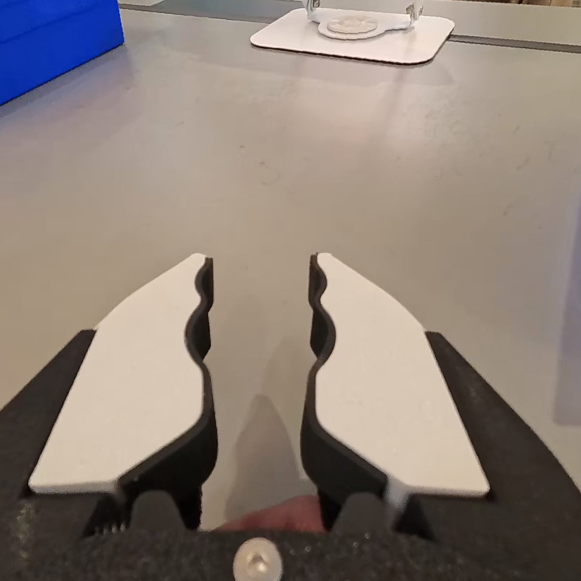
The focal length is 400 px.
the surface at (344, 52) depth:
18.2 in
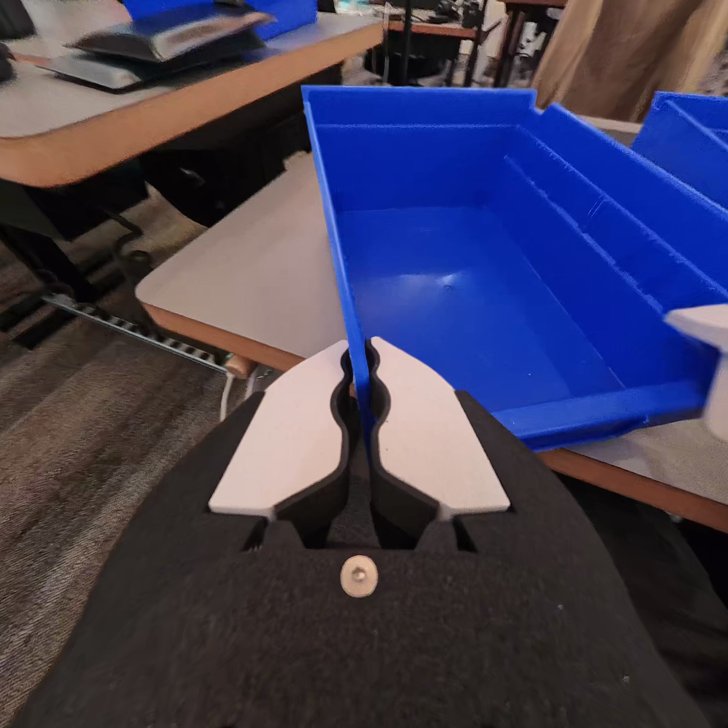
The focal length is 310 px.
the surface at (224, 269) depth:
11.2 in
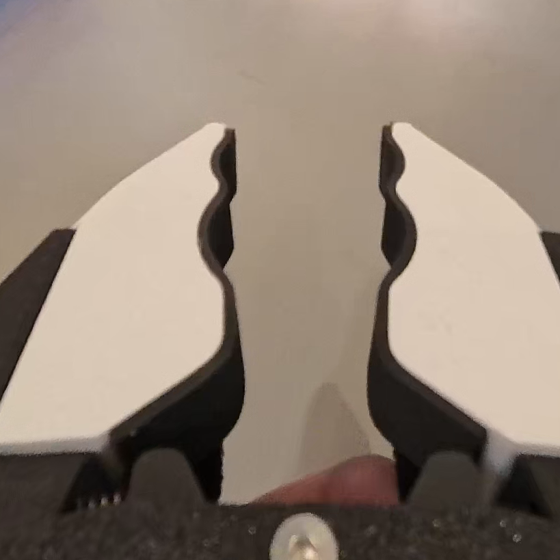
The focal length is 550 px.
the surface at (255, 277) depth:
8.9 in
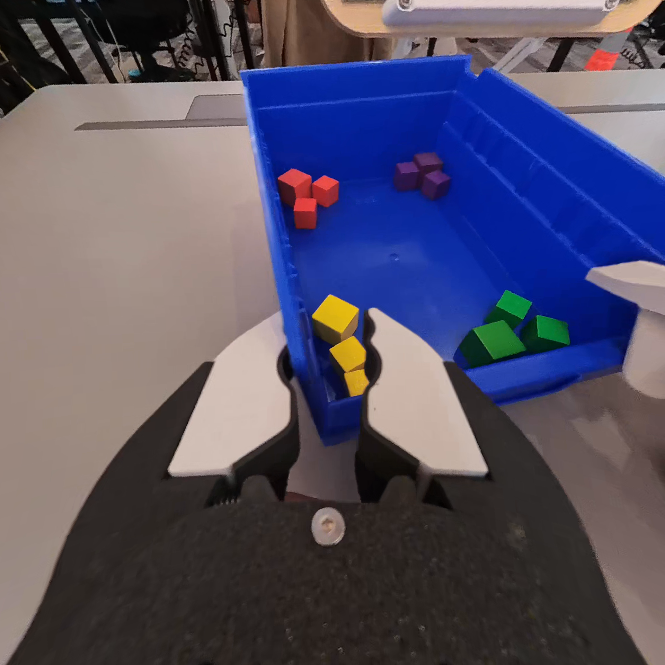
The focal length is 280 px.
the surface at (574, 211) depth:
7.4 in
